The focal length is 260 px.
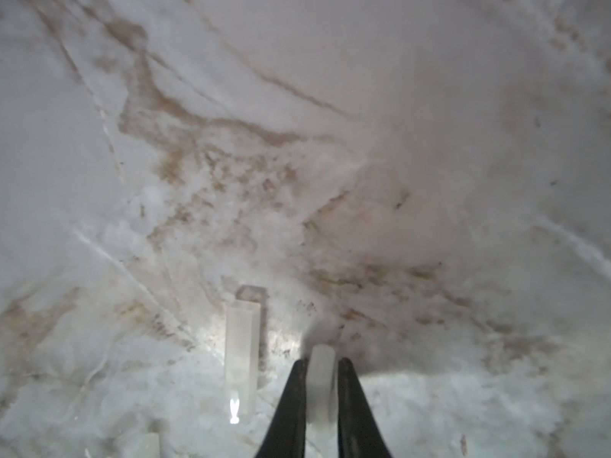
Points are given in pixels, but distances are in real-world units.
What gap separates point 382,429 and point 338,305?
0.054 metres

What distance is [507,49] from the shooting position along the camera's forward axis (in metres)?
0.063

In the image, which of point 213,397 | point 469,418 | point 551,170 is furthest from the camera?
point 213,397

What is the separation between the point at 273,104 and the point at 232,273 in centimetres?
5.6

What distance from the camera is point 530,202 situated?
0.232 ft

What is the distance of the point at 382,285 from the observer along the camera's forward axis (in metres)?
0.086

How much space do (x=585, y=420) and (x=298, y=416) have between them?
10.2 centimetres

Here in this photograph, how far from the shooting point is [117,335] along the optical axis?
0.114 metres

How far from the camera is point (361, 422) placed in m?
0.065

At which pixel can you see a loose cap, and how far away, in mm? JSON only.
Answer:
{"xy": [241, 357], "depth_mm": 103}

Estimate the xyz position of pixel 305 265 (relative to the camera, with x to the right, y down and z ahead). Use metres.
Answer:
(0.000, 0.012, 0.089)

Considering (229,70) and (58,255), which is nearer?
(229,70)

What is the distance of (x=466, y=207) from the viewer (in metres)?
0.074

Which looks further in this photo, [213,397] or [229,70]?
[213,397]

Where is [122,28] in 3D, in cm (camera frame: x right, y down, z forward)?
(-5.5, -5.7, 8.2)

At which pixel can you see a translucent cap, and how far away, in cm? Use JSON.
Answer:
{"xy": [320, 380], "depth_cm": 8.9}

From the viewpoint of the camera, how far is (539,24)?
2.39 inches

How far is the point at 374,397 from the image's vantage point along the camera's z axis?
0.097 meters

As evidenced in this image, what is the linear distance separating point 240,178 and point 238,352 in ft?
0.208
